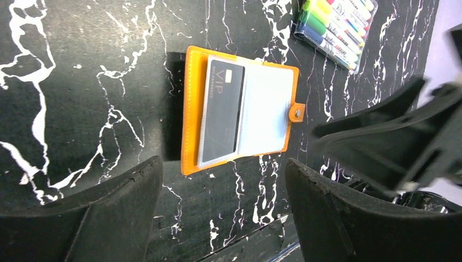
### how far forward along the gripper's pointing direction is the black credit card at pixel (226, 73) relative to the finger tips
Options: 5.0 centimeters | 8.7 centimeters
8.7 centimeters

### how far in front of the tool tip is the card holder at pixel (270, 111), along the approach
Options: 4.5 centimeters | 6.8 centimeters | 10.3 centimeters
10.3 centimeters

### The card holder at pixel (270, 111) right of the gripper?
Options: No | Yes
Yes

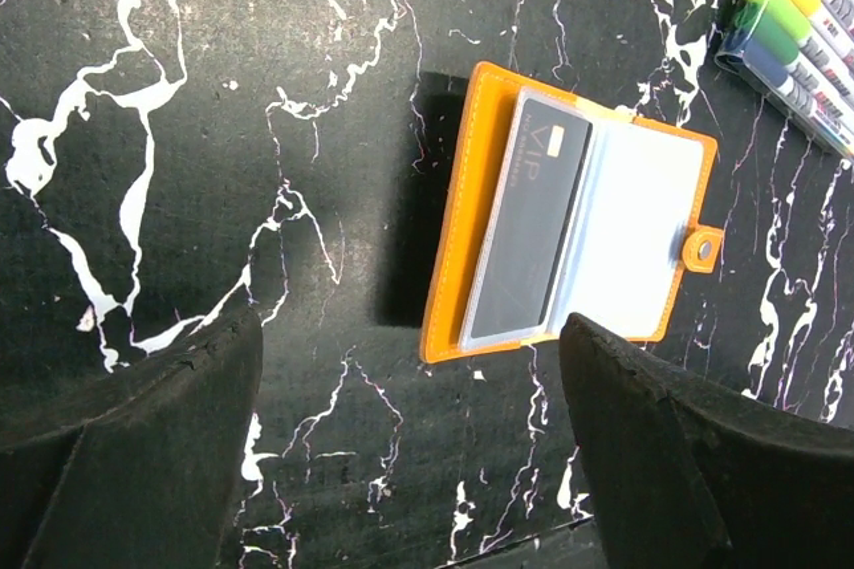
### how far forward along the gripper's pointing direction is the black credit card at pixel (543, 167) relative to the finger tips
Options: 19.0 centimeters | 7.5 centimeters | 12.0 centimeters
7.5 centimeters

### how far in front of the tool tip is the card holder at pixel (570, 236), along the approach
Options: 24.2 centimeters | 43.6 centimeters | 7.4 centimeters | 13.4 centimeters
7.4 centimeters

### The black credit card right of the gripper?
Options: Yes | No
Yes

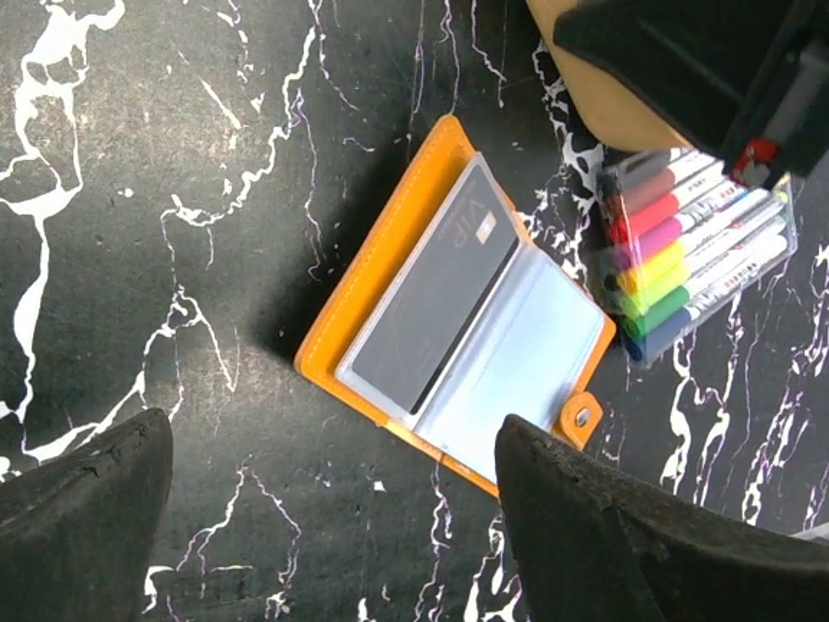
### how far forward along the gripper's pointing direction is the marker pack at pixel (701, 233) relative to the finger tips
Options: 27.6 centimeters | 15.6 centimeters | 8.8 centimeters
15.6 centimeters

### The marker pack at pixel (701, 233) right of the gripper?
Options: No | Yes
Yes

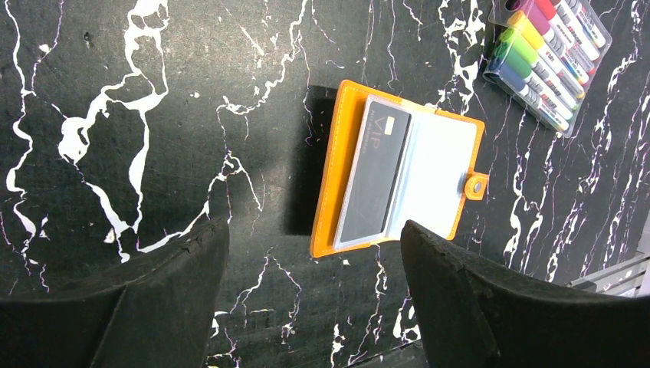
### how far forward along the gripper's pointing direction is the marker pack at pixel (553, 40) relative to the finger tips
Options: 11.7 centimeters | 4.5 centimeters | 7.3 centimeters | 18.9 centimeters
18.9 centimeters

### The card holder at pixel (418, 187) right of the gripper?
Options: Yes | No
Yes

